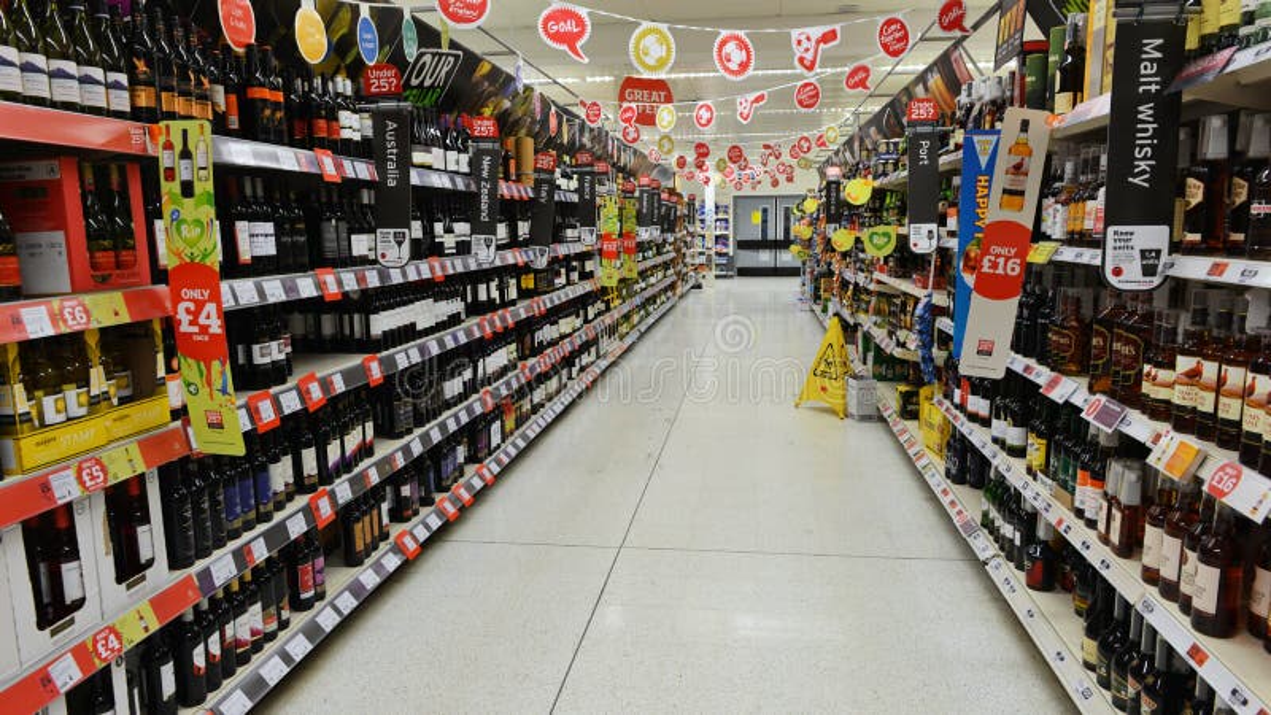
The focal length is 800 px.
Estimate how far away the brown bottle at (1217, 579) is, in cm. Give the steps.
Edge pixels: (1219, 506), (1208, 636)
Real span ~ 31.1 cm
Span in pixels = sqrt((1219 - 1208)**2 + (636 - 506)**2) = 130 px
Depth = focal length * real span / span in pixels = 800 * 31.1 / 130 = 191.4 cm
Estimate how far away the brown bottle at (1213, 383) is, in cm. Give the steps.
Edge pixels: (1220, 309), (1200, 439)
Real span ~ 31.5 cm
Span in pixels = sqrt((1220 - 1200)**2 + (439 - 309)**2) = 132 px
Depth = focal length * real span / span in pixels = 800 * 31.5 / 132 = 190.9 cm
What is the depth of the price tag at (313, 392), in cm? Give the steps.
Edge pixels: (304, 374), (319, 408)
Real span ~ 13.0 cm
Span in pixels = sqrt((319 - 304)**2 + (408 - 374)**2) = 37 px
Depth = focal length * real span / span in pixels = 800 * 13.0 / 37 = 281.1 cm
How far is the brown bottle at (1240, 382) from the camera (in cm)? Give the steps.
Edge pixels: (1249, 297), (1228, 449)
Real span ~ 35.3 cm
Span in pixels = sqrt((1249 - 1228)**2 + (449 - 297)**2) = 153 px
Depth = focal length * real span / span in pixels = 800 * 35.3 / 153 = 184.6 cm
